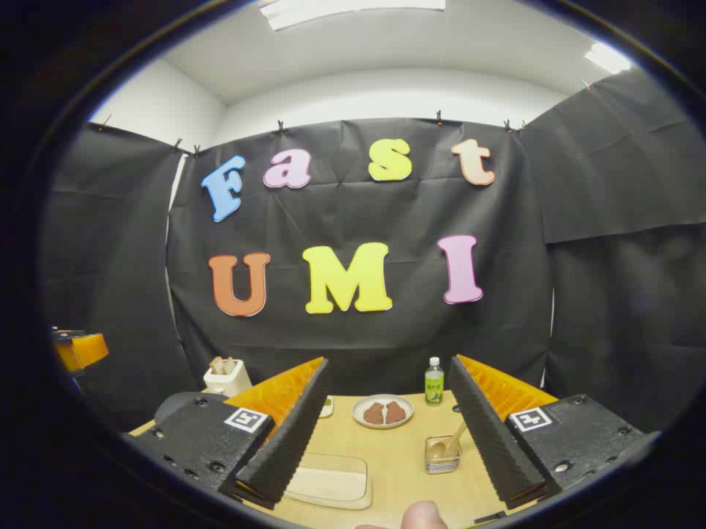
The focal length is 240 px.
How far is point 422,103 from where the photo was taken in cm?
103.1

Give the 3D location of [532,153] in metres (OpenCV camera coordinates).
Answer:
(0.924, -0.689, 0.839)

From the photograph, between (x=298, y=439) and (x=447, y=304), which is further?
(x=447, y=304)

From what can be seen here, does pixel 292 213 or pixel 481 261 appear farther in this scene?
pixel 292 213

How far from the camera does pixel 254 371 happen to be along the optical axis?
0.922m

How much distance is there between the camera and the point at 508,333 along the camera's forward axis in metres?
0.862

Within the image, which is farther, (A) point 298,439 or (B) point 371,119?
(B) point 371,119

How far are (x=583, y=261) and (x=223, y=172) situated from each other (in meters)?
1.779

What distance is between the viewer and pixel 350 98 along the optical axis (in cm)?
107.6

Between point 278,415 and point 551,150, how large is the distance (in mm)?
1349

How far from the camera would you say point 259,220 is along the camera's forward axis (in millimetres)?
1007

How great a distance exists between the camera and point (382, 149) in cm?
100.0

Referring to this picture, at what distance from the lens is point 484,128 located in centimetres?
95.4

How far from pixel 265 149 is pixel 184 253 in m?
0.723

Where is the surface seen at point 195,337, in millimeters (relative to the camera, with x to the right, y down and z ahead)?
(-812, 404, 941)

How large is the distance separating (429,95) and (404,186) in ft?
2.685

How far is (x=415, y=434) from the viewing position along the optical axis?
0.488 meters
